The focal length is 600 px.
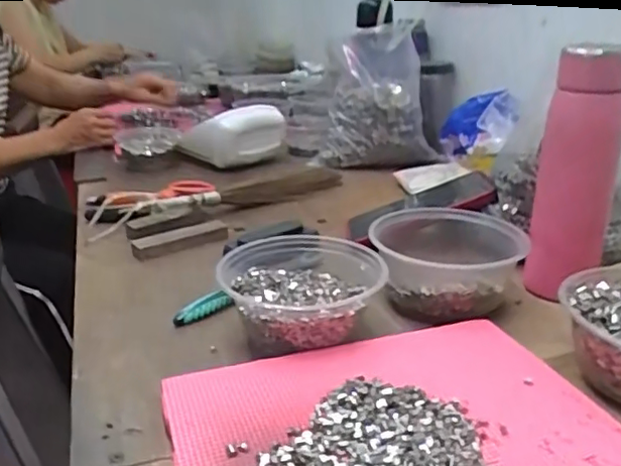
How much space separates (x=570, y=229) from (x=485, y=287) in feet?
0.404

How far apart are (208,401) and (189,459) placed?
51 mm

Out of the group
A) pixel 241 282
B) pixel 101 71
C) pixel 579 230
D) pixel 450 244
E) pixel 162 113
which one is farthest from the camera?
pixel 101 71

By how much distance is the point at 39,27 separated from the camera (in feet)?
6.889

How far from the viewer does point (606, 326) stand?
41.1 cm

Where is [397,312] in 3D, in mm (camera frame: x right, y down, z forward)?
(76, 69, 533)

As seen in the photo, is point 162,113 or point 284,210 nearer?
point 284,210

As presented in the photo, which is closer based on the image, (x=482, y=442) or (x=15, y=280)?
(x=482, y=442)

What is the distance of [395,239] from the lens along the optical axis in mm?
655

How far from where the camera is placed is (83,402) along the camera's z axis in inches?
16.13

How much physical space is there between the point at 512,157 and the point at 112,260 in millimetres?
432

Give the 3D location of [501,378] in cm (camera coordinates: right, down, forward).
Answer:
(12.9, 9.9, 41.7)

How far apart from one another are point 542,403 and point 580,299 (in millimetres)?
85

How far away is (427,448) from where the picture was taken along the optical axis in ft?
1.130

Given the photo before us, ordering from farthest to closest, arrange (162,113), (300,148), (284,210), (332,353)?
(162,113) > (300,148) > (284,210) > (332,353)

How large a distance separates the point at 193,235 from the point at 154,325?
0.176m

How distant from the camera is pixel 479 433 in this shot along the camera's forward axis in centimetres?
36.8

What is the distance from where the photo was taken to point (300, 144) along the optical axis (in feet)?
3.519

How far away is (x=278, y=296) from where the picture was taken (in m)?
0.478

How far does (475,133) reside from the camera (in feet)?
2.902

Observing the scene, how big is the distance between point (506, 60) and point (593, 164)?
25.98 inches

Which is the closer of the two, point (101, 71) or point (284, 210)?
point (284, 210)

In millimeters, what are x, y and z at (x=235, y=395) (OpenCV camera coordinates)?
(-50, 109, 403)
